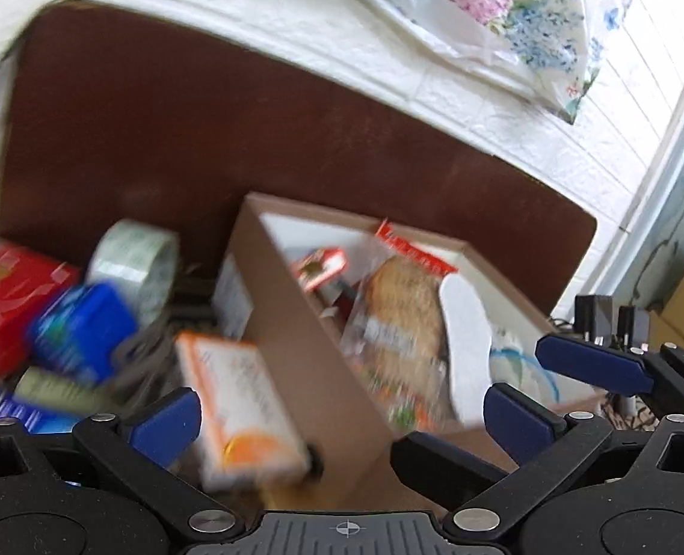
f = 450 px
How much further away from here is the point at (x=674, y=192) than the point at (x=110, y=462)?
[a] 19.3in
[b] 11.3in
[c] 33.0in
[c]
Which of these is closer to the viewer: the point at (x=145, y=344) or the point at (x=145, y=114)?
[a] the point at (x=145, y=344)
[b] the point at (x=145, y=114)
[a]
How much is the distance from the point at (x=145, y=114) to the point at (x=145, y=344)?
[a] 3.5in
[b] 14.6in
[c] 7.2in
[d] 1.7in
[c]
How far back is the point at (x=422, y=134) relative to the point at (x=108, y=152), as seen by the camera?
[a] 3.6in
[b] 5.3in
[b]
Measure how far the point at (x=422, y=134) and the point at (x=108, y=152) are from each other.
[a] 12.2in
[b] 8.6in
[a]
